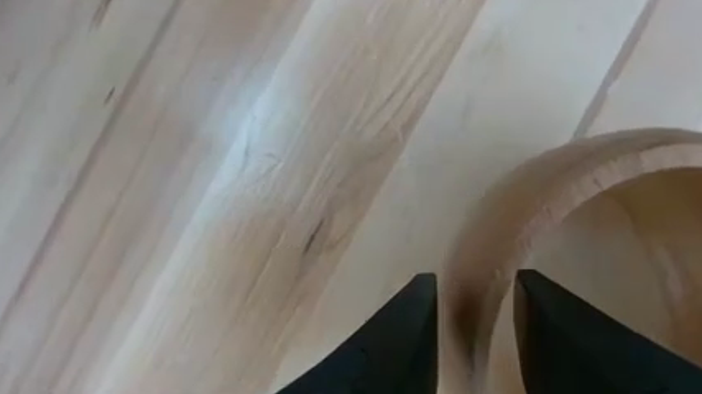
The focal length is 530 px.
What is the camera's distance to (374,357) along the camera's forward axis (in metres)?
0.07

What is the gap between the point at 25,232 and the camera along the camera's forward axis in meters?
0.16

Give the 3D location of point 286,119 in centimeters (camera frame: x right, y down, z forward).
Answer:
(-1.8, -2.3, 15.9)

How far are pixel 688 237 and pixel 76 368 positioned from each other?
176 millimetres

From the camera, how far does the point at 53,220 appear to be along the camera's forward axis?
0.16 meters

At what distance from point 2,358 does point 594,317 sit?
0.17 m

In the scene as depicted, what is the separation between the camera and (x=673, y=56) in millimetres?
152

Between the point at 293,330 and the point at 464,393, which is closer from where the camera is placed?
the point at 464,393

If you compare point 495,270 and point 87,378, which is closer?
point 495,270

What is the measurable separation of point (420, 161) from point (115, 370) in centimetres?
10.8

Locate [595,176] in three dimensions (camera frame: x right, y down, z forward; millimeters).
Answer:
(45, -4, 93)

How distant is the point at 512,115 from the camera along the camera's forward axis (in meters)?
0.16

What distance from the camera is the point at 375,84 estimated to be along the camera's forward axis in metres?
0.16

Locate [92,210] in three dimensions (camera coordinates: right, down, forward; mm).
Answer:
(-73, 4, 163)

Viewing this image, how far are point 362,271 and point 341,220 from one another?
0.054 ft

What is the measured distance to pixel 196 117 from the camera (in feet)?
0.53

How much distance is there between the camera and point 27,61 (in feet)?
0.53

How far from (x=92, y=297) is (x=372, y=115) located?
0.316ft

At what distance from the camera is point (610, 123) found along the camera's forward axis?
0.506 feet
